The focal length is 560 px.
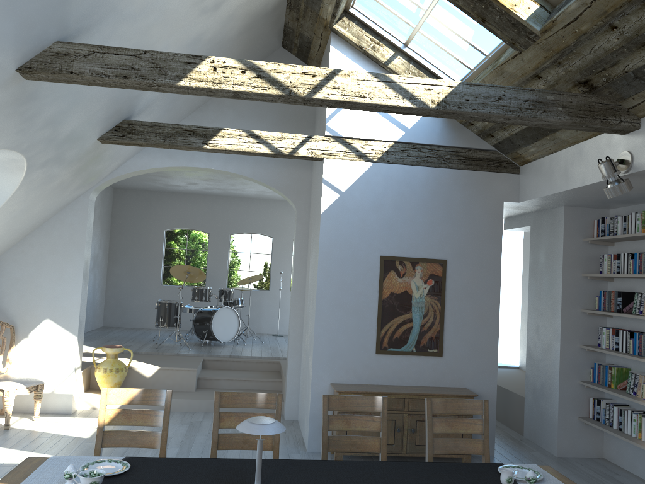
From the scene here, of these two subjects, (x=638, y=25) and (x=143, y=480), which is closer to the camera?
(x=143, y=480)

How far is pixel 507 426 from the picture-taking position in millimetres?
7319

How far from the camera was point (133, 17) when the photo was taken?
13.9 ft

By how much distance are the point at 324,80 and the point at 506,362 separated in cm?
728

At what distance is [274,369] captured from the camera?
8.68 m

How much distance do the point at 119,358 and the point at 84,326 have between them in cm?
121

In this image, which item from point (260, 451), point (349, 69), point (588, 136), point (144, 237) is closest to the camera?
point (260, 451)

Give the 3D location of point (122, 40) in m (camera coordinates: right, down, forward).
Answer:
(-1.58, -1.59, 4.40)

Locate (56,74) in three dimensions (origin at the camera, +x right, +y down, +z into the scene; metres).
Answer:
(-1.81, -1.14, 3.80)

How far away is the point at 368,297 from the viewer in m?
5.97

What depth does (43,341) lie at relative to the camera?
22.1 ft

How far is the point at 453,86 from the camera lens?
4136mm

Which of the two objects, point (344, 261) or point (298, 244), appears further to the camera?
point (298, 244)

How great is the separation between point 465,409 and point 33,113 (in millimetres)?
4012

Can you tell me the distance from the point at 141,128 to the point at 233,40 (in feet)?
4.47

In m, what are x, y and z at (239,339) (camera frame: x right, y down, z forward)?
(-1.60, 1.89, 10.79)

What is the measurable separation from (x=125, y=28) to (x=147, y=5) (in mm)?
253

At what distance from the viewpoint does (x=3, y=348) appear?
6.52 m

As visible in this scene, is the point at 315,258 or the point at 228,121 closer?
the point at 315,258

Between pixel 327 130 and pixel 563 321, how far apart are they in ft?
11.0

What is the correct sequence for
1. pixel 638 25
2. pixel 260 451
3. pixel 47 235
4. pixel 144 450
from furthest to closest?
pixel 47 235, pixel 144 450, pixel 638 25, pixel 260 451

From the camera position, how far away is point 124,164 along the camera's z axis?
22.9 ft

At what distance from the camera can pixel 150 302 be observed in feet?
39.1
